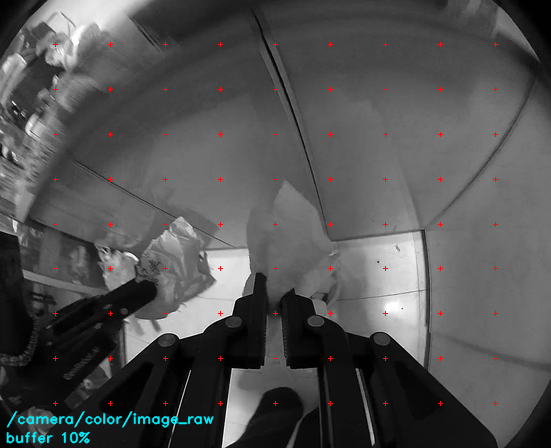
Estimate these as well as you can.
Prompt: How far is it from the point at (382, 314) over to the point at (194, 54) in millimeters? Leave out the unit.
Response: 771

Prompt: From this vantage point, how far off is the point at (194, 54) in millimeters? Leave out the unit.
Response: 115

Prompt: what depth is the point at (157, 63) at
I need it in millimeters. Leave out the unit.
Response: 107

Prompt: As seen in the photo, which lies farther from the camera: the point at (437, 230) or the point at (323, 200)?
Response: point at (437, 230)

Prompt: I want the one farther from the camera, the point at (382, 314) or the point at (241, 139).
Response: point at (382, 314)

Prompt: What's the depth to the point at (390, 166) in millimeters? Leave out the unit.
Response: 266

